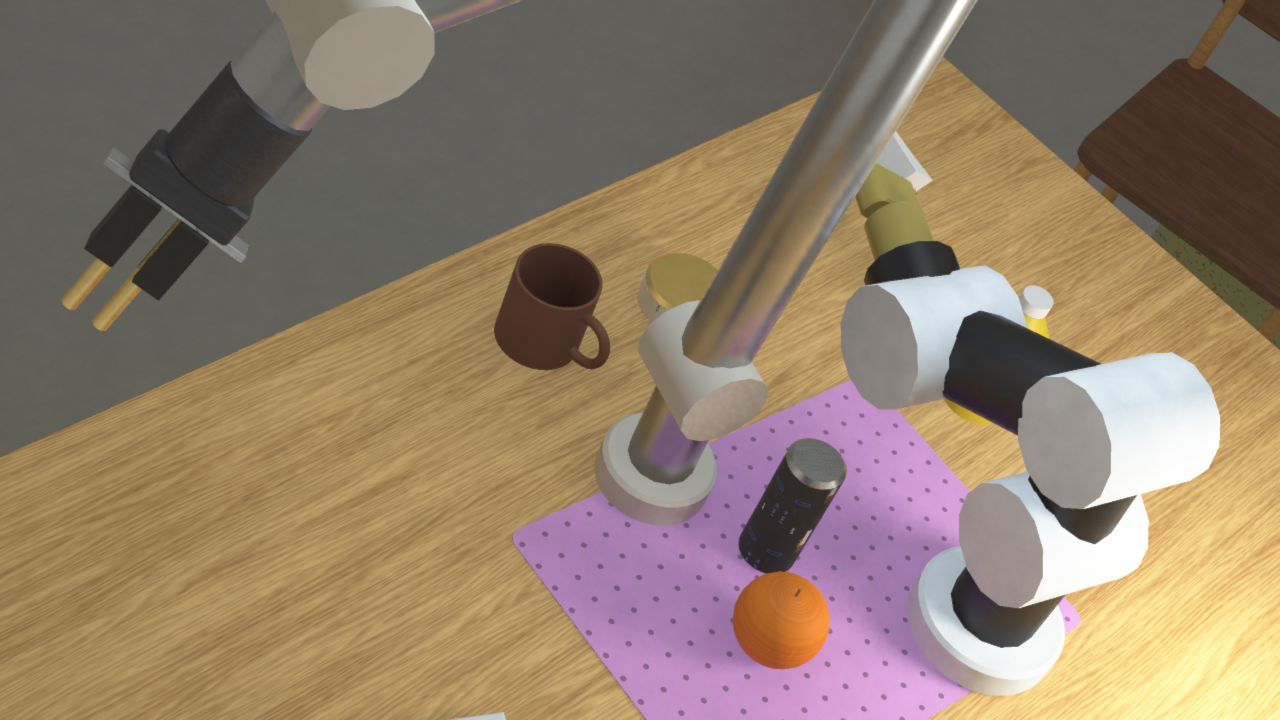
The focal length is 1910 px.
**Question:** From the can at (792, 505), how far is point (1061, 631)? Roughly is fine.
**Answer:** Estimated: 0.3 m.

**Question:** What is the distance between the camera and the mug at (544, 324)? Roughly is fine.
**Answer:** The mug at (544, 324) sits about 1.7 m away.

**Question:** Depth estimate for the can at (792, 505), please. Roughly is fine.
**Answer:** About 1.6 m.

**Question:** Say whether point (1061, 631) is located less than 2 m from the camera that shot this.
**Answer:** yes

**Question:** what is distance of point (1243, 708) to the camera
Roughly is fine.
**Answer:** That's 1.7 m.

